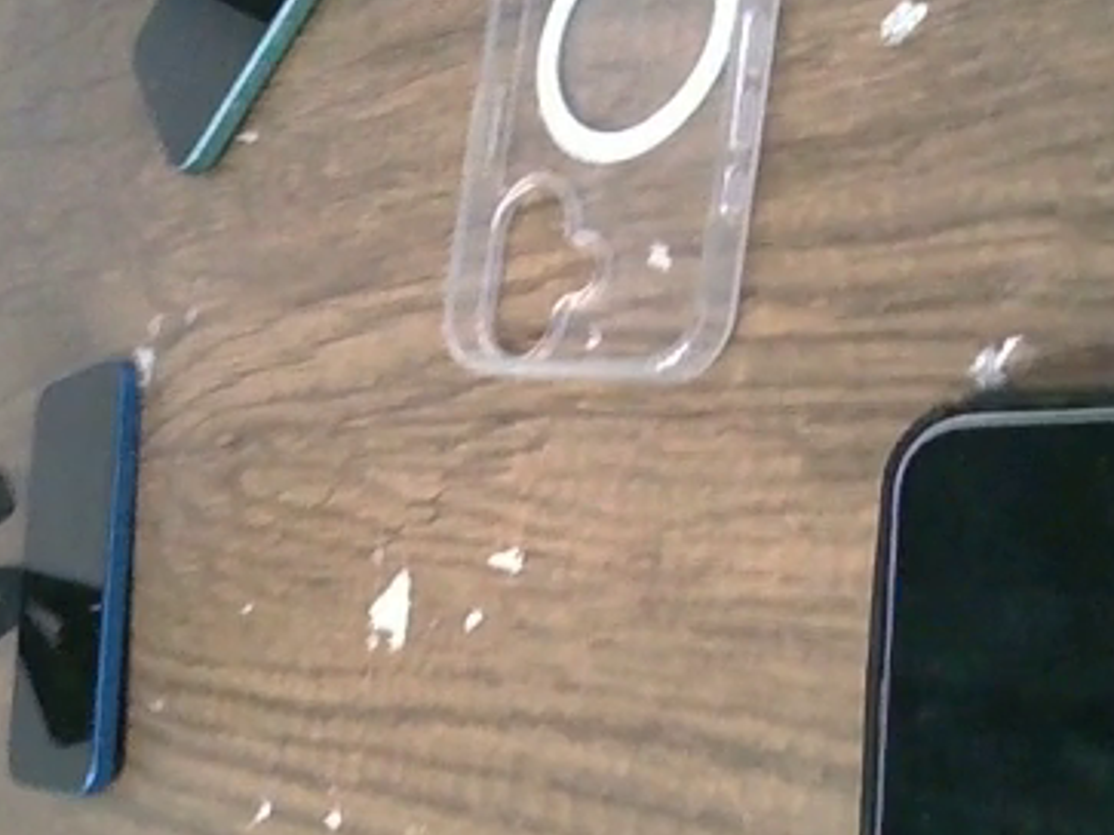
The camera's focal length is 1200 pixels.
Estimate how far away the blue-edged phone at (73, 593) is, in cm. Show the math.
Actual size ≈ 14.7 cm
Edge pixels: (63, 793), (86, 370)
Apparent size = √((86 - 63)² + (793 - 370)²) = 424 px
Depth = focal length · actual size / apparent size = 1200 · 14.7 / 424 = 41.6 cm
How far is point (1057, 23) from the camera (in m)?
0.192
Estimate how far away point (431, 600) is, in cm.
29.0
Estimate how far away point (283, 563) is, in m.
0.336
